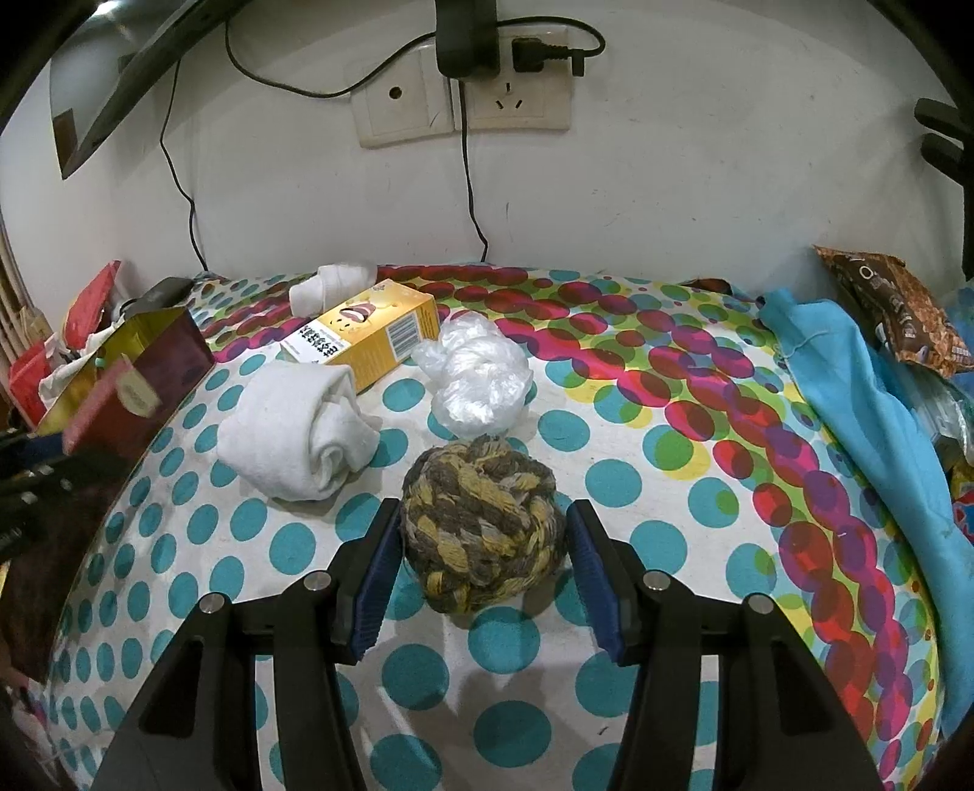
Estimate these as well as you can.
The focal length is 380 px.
1. To get the yellow carton at pixel [373, 330] over to the braided ball, would it have to move closer to the camera or farther from the camera?
closer
2. To reach the yellow carton at pixel [373, 330] in this image, which way should the braided ball go vertically?
up
3. Would a 3 cm gap between the fingers be too small for the braided ball?
Yep.
